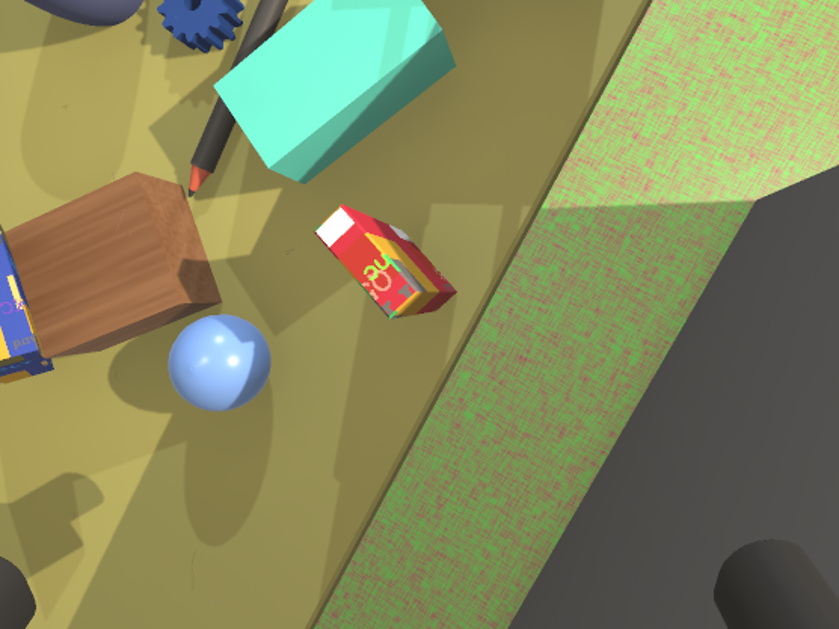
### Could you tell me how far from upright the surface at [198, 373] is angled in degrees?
~82 deg

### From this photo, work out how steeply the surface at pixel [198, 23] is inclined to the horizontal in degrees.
~0 deg

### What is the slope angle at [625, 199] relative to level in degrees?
~0 deg

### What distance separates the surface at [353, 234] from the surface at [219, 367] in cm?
~10 cm

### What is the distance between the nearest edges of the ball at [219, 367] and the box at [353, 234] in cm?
~6 cm

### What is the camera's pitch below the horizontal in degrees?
~78 deg

